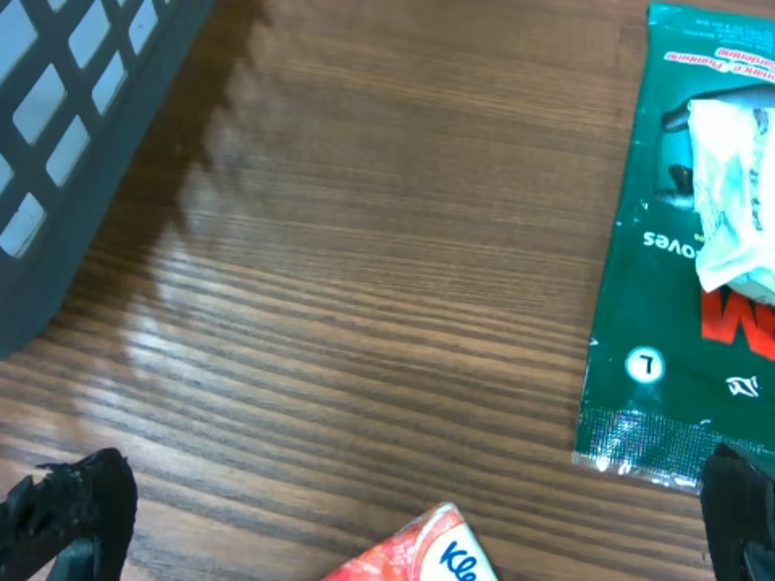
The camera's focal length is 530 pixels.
The depth at the red-and-white packet is 173 millimetres.
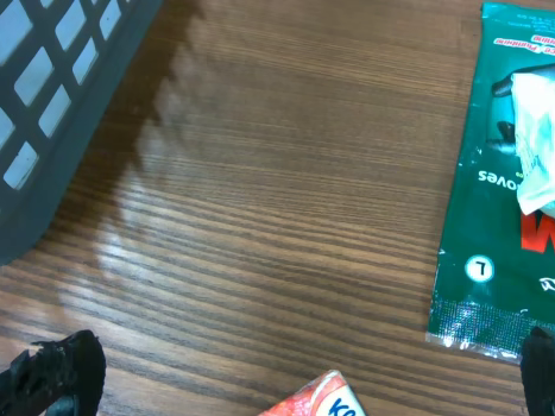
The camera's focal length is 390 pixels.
The depth at the red-and-white packet is 174 millimetres.
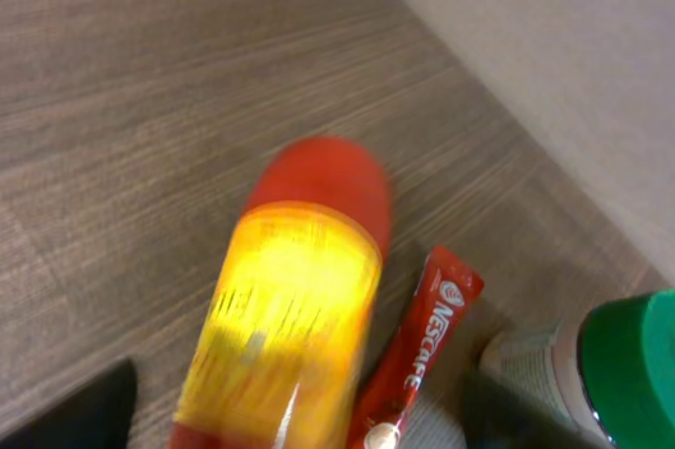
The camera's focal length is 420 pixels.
The depth at the green lid is 141 millimetres.
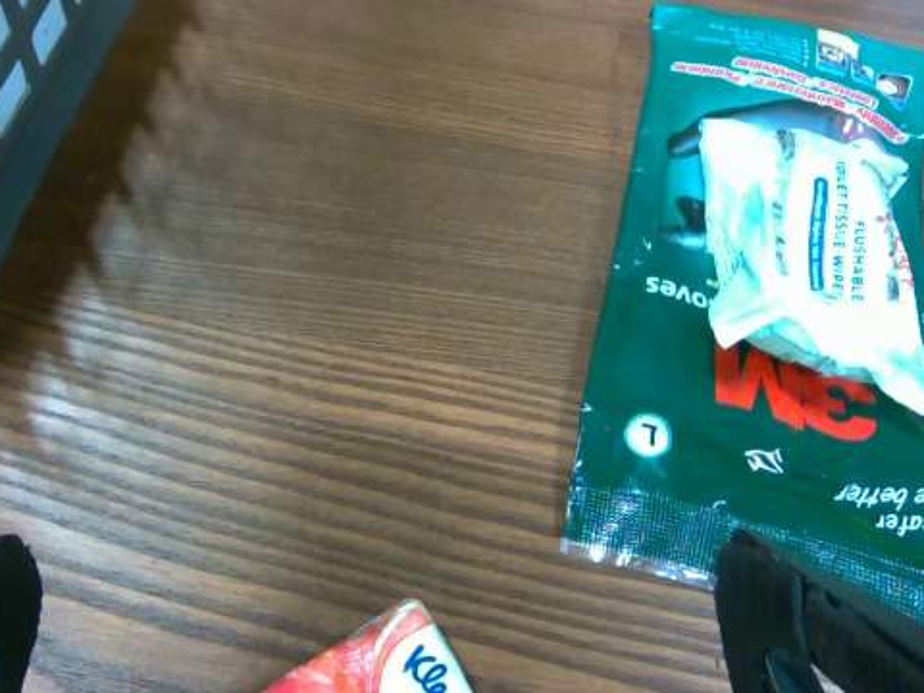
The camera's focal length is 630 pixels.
The depth at the red-and-white packet is 175 millimetres.
